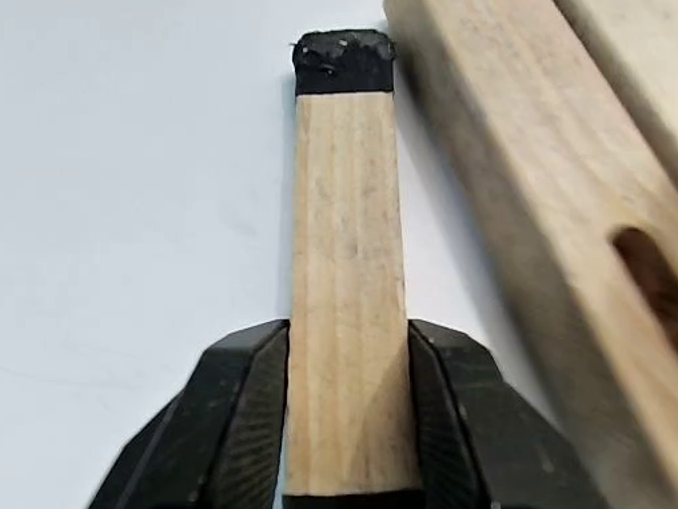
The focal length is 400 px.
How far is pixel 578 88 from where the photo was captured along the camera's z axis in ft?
0.33

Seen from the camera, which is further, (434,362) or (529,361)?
(529,361)

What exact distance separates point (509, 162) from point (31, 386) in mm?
127

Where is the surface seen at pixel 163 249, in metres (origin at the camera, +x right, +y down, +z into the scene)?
(-0.049, -0.001, 0.115)

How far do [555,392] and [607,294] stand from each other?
0.03 metres

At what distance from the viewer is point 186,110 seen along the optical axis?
135 millimetres

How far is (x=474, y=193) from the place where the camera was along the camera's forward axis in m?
0.11

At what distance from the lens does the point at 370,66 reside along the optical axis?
0.400 ft

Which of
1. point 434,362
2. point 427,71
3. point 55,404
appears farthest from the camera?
point 427,71

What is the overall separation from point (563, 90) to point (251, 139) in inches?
3.39

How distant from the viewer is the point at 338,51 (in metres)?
0.12

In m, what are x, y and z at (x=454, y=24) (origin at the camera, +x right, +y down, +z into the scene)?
(0.030, -0.059, 0.114)

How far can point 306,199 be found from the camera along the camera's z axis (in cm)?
10.6

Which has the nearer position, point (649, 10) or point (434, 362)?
point (434, 362)

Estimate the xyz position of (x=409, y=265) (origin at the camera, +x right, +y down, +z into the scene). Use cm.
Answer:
(2.0, 0.3, 11.5)

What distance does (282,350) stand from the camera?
87 millimetres

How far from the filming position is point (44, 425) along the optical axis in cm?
9.4

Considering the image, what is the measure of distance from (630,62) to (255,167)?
0.10 m

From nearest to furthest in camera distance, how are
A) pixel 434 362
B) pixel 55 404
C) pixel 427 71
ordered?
pixel 434 362 < pixel 55 404 < pixel 427 71

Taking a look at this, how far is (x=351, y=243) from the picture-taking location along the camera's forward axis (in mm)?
100

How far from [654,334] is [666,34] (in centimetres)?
7.7

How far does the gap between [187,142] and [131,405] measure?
79 millimetres

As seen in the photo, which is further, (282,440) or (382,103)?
(382,103)
